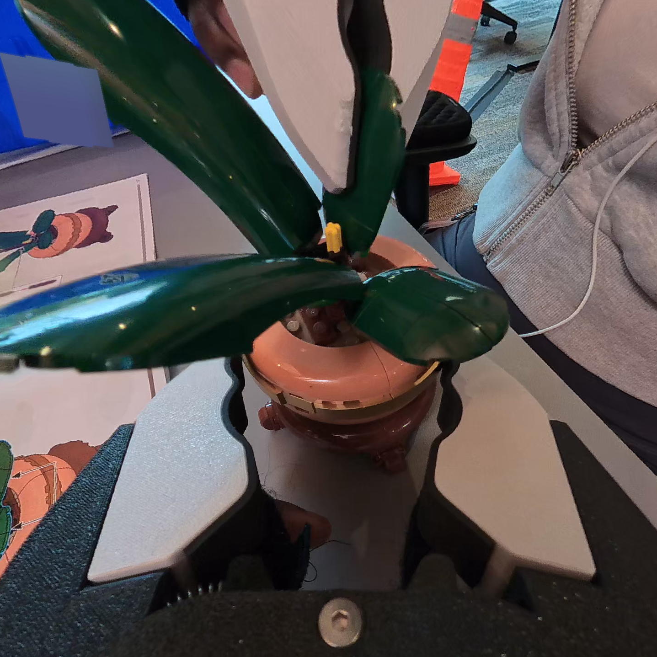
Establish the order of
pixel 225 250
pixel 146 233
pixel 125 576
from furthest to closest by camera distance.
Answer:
pixel 146 233
pixel 225 250
pixel 125 576

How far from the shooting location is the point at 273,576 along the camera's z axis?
10.0 cm

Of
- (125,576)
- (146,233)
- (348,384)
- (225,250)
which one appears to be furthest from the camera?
(146,233)

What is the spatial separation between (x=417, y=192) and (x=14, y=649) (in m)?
0.57

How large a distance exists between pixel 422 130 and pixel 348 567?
47.6 cm

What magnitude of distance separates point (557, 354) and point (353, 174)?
9.29 inches

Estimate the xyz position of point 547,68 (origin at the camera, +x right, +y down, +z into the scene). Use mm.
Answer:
(144, -166, 254)

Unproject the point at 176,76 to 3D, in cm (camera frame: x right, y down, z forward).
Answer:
(-3.4, -5.6, 9.1)

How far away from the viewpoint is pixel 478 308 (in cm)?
8.2

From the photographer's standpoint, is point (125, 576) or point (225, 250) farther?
point (225, 250)

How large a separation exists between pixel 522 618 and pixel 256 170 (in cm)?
10.7

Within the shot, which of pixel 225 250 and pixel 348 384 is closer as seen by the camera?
pixel 348 384

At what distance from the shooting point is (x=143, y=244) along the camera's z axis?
11.50 inches

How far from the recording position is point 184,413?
9.2 cm

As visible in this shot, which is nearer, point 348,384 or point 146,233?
point 348,384

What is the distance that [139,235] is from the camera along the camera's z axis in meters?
0.30

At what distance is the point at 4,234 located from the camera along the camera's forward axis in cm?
31.8

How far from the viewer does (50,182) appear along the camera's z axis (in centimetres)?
36.9

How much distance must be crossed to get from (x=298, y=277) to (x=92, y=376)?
0.621 ft

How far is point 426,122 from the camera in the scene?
0.47 meters

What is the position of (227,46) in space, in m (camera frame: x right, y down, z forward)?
(-0.029, -0.082, 0.119)

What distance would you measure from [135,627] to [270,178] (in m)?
0.10

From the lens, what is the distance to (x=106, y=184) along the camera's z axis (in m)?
0.36
